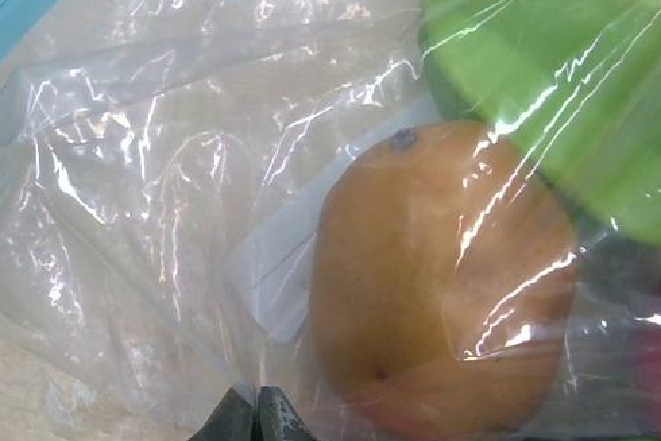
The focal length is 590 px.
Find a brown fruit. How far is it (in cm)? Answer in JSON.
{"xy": [444, 271], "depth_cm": 12.4}
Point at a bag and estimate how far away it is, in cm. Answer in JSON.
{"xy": [385, 166], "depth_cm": 13.1}
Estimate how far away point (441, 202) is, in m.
0.125
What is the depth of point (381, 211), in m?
0.129
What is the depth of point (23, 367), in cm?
20.0
